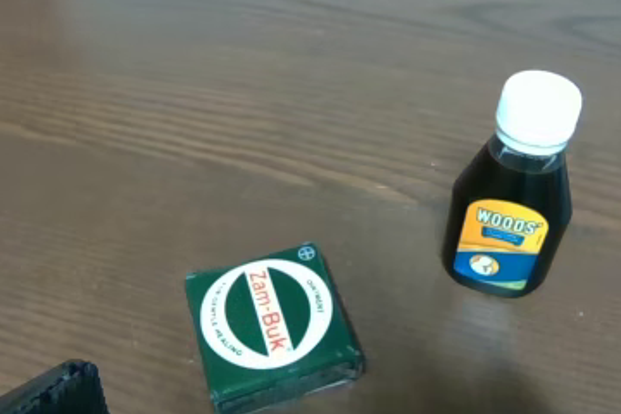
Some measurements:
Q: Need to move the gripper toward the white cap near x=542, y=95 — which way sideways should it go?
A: Right
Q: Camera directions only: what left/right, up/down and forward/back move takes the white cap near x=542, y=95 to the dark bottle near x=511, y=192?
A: Left: 0.6 cm, down: 3.7 cm and forward: 2.1 cm
